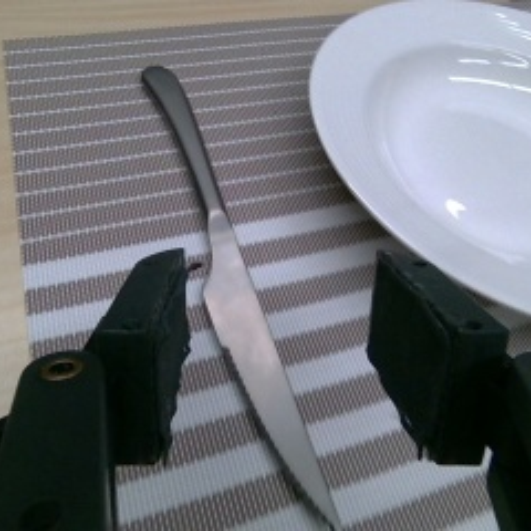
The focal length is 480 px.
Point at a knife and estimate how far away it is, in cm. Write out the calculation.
Pixel: (237, 290)
Opposite edges: (209, 311), (254, 294)
Size in pixels = √((254 - 209)² + (311 - 294)²) = 48 px
Actual size ≈ 2.0 cm
Distance = focal length · actual size / size in pixels = 480 · 2.0 / 48 = 20.0 cm
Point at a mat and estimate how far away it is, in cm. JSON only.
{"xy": [71, 167], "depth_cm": 22.2}
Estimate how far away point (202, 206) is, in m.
0.22
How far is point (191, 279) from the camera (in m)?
0.20
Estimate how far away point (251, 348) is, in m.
0.18
